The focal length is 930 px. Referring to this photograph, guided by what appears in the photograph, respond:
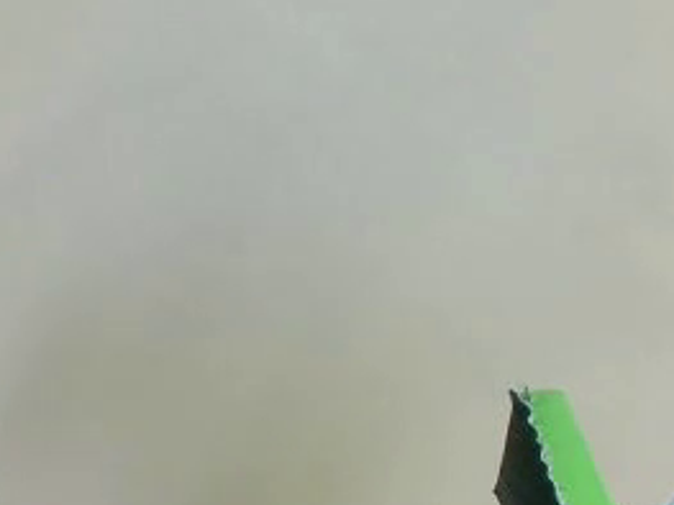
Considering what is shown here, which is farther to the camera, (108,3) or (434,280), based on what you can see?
(434,280)

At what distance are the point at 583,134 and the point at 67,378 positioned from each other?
21.8 cm

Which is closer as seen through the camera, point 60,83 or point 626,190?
point 60,83

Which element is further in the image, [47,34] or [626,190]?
[626,190]

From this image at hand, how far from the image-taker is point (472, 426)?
0.36 metres

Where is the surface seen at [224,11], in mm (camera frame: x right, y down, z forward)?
(-40, -88, 329)

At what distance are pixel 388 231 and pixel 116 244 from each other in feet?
0.33

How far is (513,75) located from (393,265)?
8.6cm

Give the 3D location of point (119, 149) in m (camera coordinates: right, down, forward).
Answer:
(-0.079, -0.037, 0.329)

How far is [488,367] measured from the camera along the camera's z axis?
0.36 metres

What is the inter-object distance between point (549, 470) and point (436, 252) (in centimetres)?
23.4

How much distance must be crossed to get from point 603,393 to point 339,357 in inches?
4.38

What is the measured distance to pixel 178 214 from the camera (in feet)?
1.10

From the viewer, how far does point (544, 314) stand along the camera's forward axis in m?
0.36

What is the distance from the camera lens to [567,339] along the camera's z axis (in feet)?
1.19

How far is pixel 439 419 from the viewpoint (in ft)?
1.18

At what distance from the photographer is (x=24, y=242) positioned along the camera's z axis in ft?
1.08

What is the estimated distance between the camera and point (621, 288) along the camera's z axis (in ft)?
1.20

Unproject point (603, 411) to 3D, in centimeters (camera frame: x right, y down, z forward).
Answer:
(11.0, 6.6, 36.9)

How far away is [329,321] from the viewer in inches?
13.69

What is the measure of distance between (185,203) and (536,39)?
14.8 centimetres
